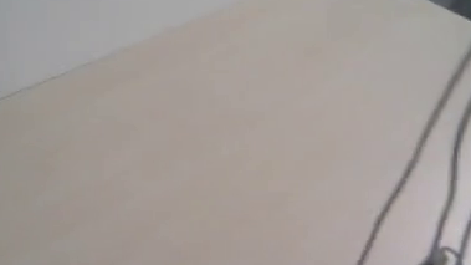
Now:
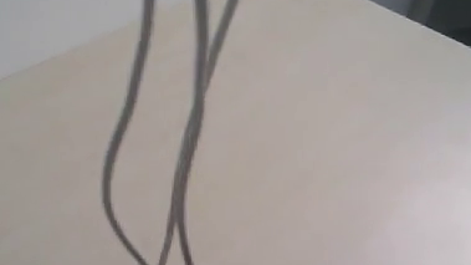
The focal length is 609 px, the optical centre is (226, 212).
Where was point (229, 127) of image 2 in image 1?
[302, 116]
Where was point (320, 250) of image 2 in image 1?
[397, 233]
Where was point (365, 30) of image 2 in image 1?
[425, 28]
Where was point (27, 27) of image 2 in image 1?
[113, 16]
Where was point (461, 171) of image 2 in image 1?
out of view
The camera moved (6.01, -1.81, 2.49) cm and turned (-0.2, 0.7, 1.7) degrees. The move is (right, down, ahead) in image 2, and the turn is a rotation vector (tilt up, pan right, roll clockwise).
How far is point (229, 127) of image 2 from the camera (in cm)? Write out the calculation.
Same point in image 1: (302, 116)
Lens distortion: small
Corrected for the turn = (302, 116) rotated by (0.2, -0.7, -1.7) degrees = (292, 112)
Shift in x = 292 − 229 = 63 px
Pixels from centre = 292 − 226 = 66 px
Depth = (focal length × move right − pixels from centre × move ahead) / shift = (609 × 6.01 − 66 × 2.49) / 63 = (3660.09 − 164.34) / 63 = 3495.75 / 63 = 55.5 cm
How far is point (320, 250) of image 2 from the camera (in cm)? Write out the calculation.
Same point in image 1: (397, 233)
Lens distortion: small
Corrected for the turn = (397, 233) rotated by (0.2, -0.7, -1.7) degrees = (389, 226)
Shift in x = 389 − 320 = 69 px
Pixels from centre = 389 − 226 = 163 px
Depth = (focal length × move right − pixels from centre × move ahead) / shift = (609 × 6.01 − 163 × 2.49) / 69 = (3660.09 − 405.87) / 69 = 3254.22 / 69 = 47.2 cm
